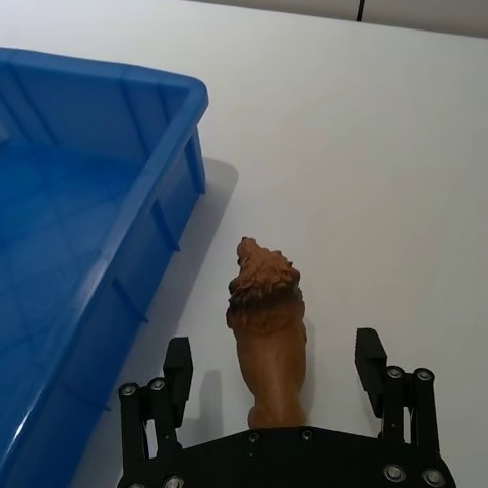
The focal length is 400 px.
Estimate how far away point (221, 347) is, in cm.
21.3
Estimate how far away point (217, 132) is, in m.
0.303
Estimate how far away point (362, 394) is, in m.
0.198
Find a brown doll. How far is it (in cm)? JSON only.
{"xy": [265, 305], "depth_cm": 15.7}
